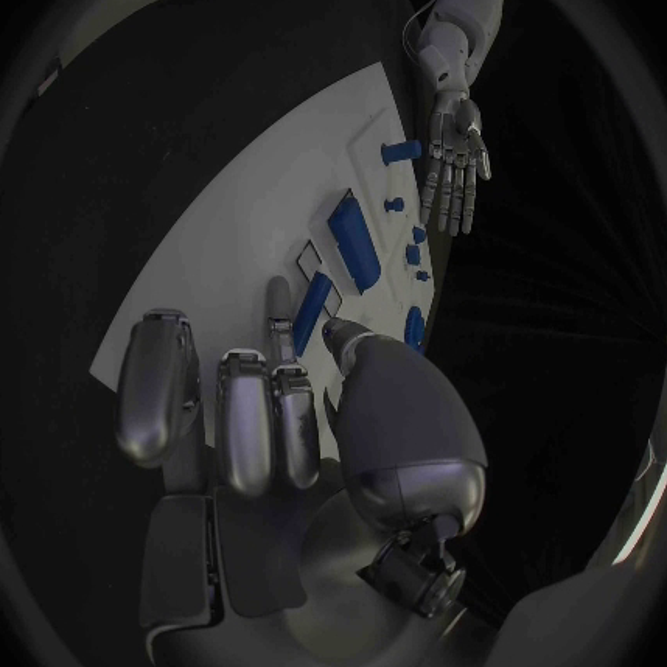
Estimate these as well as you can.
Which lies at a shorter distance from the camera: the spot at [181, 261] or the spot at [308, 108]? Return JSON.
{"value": "spot at [181, 261]"}

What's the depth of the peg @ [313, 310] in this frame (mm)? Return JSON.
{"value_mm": 144}

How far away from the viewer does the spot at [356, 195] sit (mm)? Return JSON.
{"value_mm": 191}

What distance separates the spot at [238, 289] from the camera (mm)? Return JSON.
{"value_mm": 122}

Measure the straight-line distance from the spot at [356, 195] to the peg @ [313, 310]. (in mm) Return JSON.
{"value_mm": 114}

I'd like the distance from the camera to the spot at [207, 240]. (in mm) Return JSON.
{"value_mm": 103}

